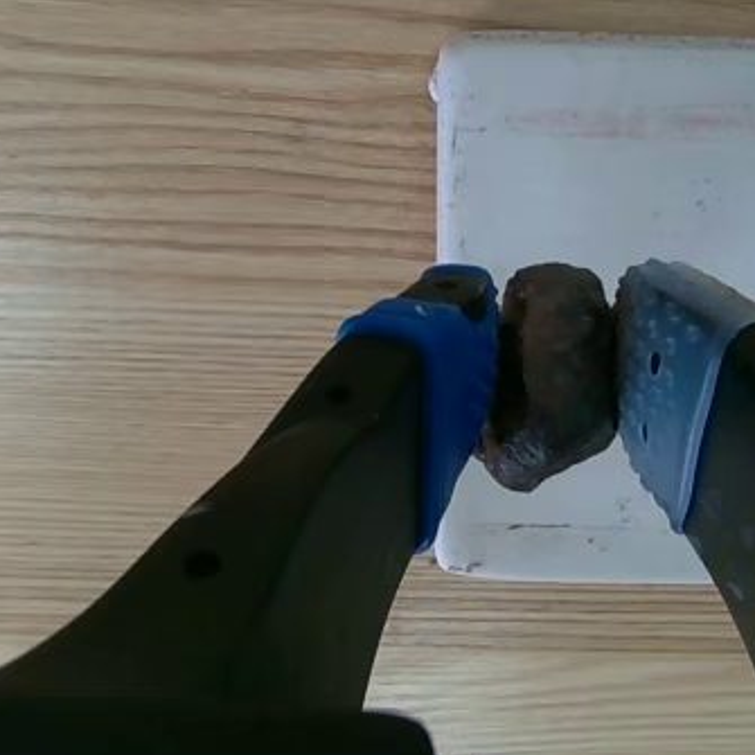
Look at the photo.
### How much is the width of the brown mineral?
roughly 17 millimeters

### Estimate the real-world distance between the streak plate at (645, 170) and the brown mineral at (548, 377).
roughly 34 millimeters

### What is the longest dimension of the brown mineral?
roughly 34 millimeters

